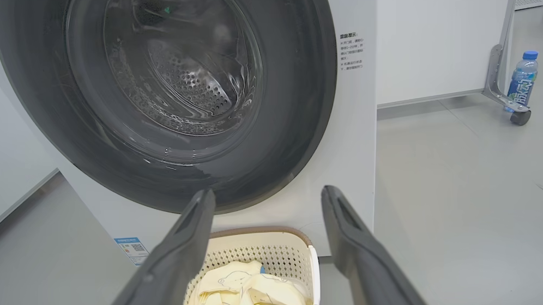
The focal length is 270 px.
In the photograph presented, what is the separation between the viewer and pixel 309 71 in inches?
13.11

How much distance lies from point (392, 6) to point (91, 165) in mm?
926

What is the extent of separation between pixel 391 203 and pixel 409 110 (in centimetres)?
55.6

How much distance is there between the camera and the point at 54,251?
0.799 meters

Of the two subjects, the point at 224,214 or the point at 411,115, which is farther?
the point at 411,115

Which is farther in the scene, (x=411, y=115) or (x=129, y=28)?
(x=411, y=115)

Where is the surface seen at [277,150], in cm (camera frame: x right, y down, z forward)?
(0.9, -0.3, 40.2)

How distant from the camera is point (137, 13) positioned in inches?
15.08

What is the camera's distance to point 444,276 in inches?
20.10

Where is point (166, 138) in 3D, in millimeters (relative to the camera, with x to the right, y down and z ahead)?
(-188, -25, 483)

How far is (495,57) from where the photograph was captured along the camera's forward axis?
92.8cm

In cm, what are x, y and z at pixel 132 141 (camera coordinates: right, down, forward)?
(-24.0, -1.8, 46.4)

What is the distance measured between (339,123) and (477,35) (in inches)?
32.71

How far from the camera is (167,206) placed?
0.478 meters

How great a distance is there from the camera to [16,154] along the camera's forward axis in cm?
102.1

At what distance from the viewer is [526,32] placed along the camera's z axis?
159.8 cm

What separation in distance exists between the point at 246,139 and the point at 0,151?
3.642 feet

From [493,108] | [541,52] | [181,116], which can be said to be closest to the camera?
[181,116]

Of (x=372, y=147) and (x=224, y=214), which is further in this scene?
(x=224, y=214)

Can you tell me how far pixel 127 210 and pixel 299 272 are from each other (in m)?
0.367

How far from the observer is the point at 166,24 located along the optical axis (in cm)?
39.3

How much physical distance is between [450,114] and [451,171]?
0.353 meters

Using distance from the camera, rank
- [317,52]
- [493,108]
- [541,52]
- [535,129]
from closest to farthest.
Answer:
[317,52], [535,129], [493,108], [541,52]
